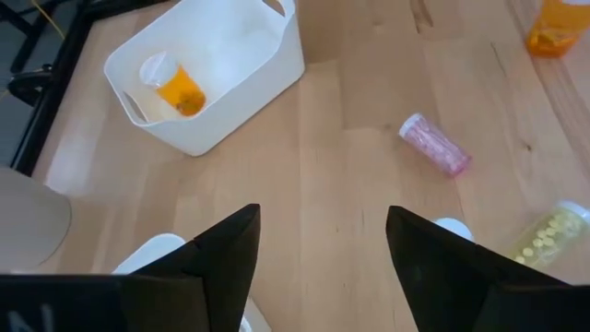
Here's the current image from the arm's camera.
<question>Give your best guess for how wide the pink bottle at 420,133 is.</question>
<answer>Probably around 22 millimeters.</answer>
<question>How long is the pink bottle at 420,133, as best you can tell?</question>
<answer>It's 65 millimeters long.</answer>
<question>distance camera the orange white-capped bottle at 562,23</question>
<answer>It's about 256 millimeters away.</answer>
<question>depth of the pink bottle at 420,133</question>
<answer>269 millimeters.</answer>
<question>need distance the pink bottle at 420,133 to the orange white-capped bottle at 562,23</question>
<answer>Approximately 151 millimeters.</answer>
